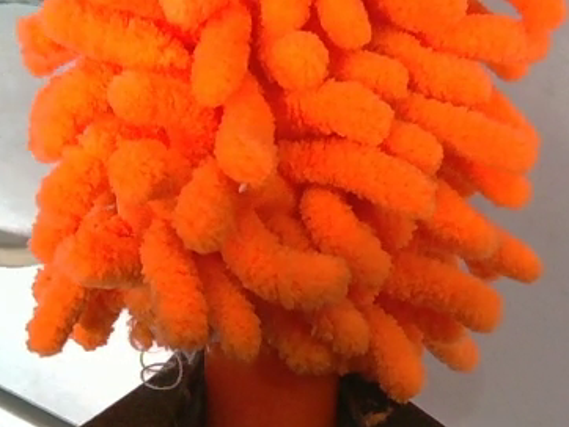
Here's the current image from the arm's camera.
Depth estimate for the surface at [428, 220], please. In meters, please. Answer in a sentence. The depth of the surface at [428, 220] is 0.105 meters.
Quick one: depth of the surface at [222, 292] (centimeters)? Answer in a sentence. The surface at [222, 292] has a depth from the camera of 9.4 centimeters.
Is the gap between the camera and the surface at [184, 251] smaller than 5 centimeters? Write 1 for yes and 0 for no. 0
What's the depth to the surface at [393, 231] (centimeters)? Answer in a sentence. Along the camera's viewing axis, the surface at [393, 231] is 10.1 centimeters out.
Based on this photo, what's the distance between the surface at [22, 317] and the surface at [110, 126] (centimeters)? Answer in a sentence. Between the surface at [22, 317] and the surface at [110, 126], the distance is 13.3 centimeters.
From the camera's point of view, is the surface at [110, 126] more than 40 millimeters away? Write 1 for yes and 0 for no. 1
